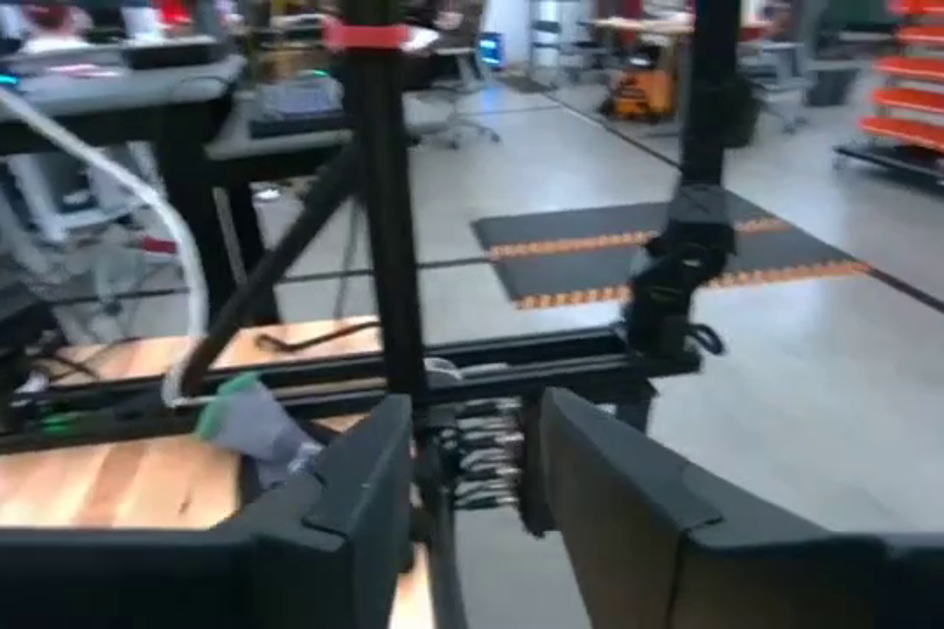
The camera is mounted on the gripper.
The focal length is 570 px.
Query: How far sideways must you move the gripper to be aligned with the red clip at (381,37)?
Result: 1.7 inches left
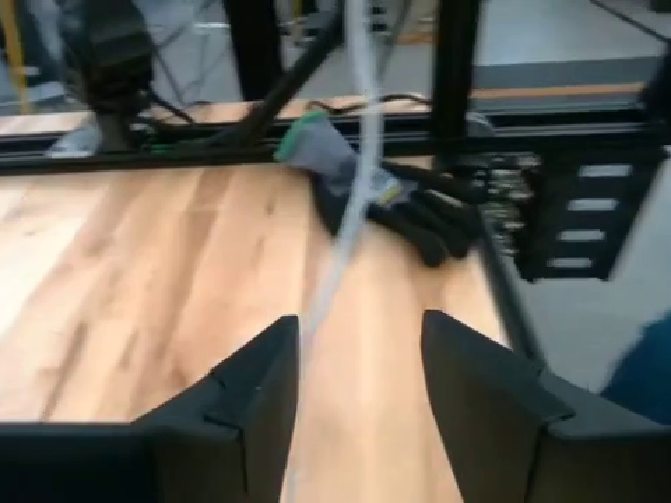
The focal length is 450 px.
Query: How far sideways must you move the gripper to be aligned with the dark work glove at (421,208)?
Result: 2.8 inches right
